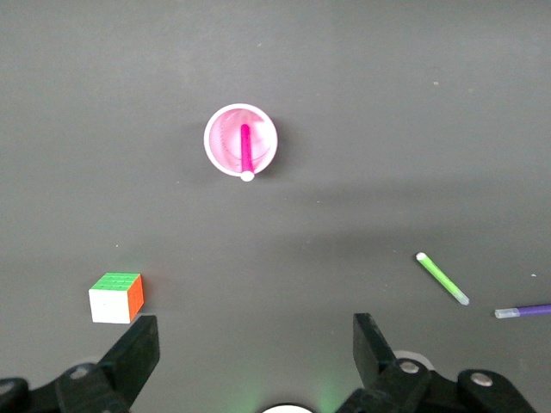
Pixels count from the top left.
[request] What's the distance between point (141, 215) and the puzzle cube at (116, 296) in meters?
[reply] 0.133
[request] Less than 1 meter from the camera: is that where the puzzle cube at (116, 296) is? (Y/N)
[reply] Y
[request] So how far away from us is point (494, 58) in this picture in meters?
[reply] 0.477
